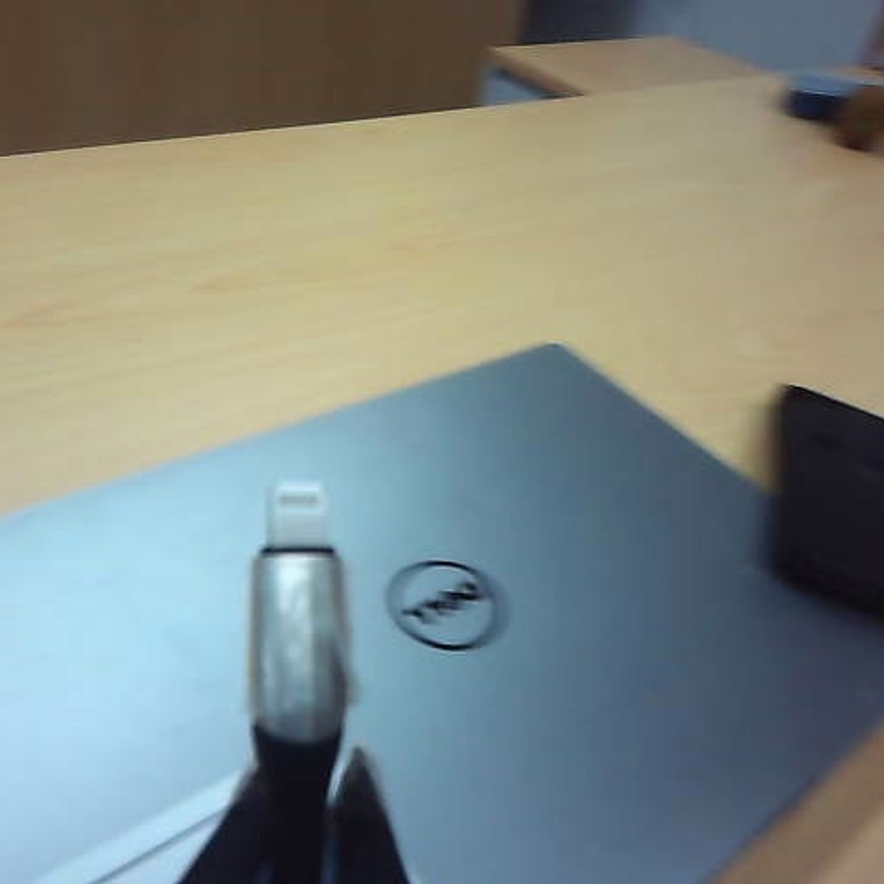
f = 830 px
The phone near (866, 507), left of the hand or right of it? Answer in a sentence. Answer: Measured against the claw, the phone near (866, 507) lies right.
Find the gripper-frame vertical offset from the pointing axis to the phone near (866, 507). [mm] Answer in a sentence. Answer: The up/down move of the end effector in its own frame that lines it up with the phone near (866, 507) is 118 mm down.
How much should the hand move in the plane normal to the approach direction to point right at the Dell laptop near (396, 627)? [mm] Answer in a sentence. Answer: The in-plane displacement from the gripper axis to the Dell laptop near (396, 627) amounts to 9 mm to the right and 114 mm down.
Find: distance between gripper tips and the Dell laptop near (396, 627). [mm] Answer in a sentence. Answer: The separation between the fingertips and the Dell laptop near (396, 627) measures 192 mm.
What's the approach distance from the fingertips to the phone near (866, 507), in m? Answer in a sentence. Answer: The axial distance from the jaws to the phone near (866, 507) is 0.24 m.
